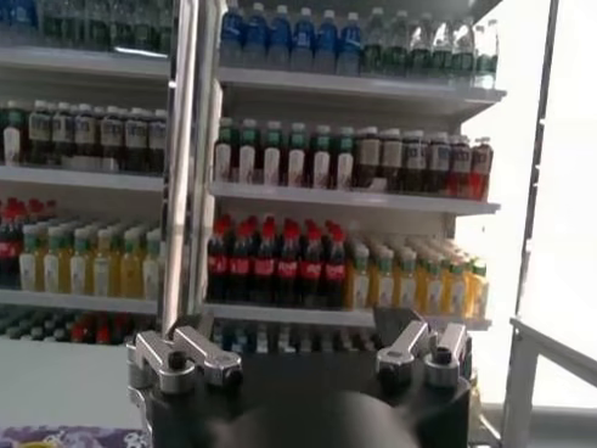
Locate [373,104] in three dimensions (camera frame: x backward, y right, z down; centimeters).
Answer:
(-141.0, 26.0, -41.4)

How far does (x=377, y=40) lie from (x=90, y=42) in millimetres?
866

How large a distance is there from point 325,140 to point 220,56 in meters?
0.385

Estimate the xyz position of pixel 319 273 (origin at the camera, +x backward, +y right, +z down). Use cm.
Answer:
(-119.9, 6.0, 14.6)

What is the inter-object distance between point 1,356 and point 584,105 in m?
2.051

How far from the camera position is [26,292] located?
1.127m

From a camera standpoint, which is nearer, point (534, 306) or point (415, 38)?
point (415, 38)

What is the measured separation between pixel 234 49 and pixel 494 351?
4.314ft

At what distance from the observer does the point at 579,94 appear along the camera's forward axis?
5.442 feet

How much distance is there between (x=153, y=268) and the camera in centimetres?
116.7

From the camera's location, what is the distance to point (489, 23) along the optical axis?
129.2 cm

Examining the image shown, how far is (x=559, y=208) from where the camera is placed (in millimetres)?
1674

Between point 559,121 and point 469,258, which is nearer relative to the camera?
point 469,258

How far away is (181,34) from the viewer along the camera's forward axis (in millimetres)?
1023

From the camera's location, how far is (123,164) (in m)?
1.207

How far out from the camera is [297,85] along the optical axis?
1.188m

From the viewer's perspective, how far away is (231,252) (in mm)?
1202

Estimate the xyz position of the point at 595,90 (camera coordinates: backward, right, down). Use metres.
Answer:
(-1.663, 1.199, -0.538)

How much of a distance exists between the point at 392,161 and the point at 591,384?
718mm

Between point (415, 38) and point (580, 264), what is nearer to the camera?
point (415, 38)

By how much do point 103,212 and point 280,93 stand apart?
0.775 metres
